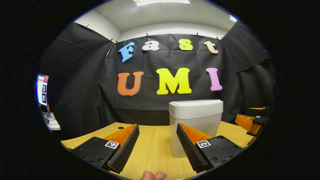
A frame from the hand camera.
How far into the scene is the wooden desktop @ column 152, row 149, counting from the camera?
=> 28.6 cm
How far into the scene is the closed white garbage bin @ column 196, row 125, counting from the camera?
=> 20.5 cm
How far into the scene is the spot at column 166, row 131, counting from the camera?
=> 52.5 cm
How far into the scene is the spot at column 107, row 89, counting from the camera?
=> 69.7 cm
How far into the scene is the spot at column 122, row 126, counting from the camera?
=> 56.0 cm
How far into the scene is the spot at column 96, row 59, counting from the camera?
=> 60.6 cm
